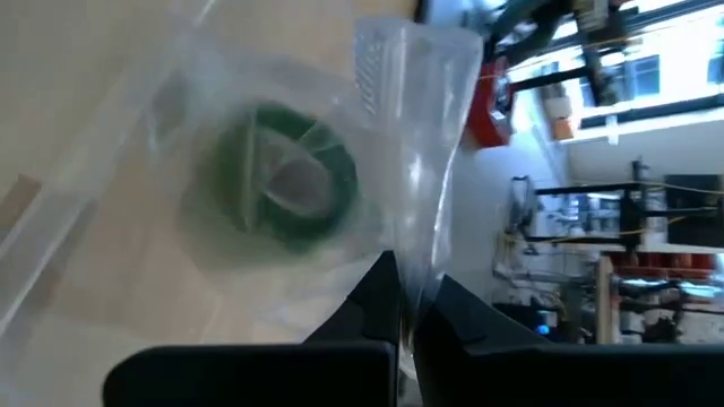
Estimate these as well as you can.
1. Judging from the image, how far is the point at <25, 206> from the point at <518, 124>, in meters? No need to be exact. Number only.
3.8
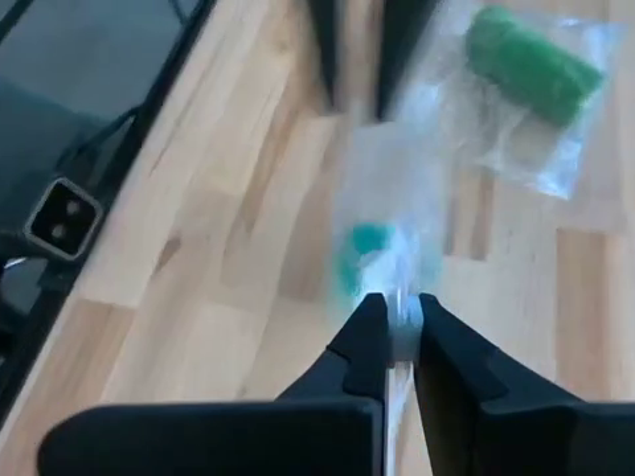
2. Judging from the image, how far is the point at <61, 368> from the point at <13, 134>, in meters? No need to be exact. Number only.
0.3
